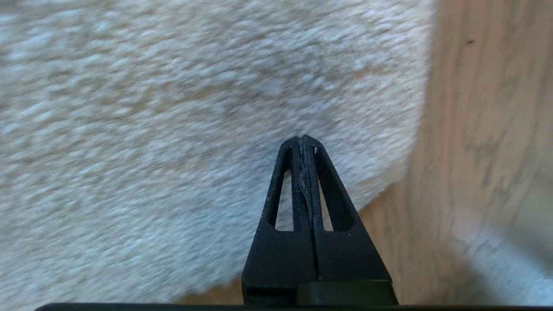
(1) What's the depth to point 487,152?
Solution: 231 mm or so.
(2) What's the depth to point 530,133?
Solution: 237 mm or so.
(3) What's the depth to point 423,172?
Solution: 213 mm or so.
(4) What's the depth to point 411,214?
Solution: 238 mm or so.
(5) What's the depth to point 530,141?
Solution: 243 mm or so.
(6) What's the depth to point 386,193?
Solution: 206 mm or so.
